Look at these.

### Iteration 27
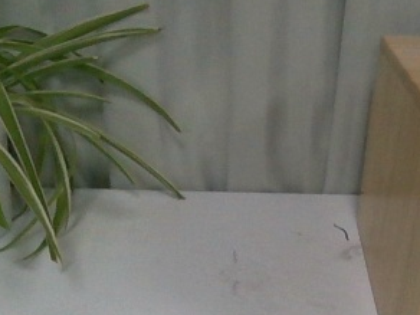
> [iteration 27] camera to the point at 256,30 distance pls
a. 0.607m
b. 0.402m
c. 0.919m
a
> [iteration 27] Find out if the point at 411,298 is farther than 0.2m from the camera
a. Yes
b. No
a

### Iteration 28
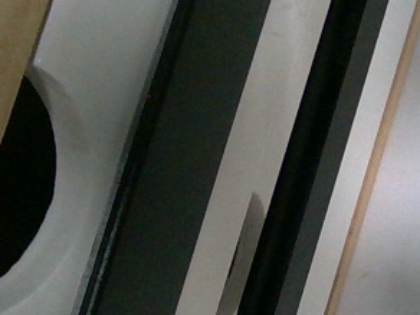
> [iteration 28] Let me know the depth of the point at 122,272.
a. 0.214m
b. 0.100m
b
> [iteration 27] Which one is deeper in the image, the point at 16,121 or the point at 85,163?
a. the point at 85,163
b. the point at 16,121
a
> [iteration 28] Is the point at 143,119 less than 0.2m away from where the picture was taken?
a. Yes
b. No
a
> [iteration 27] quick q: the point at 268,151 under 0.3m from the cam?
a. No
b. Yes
a
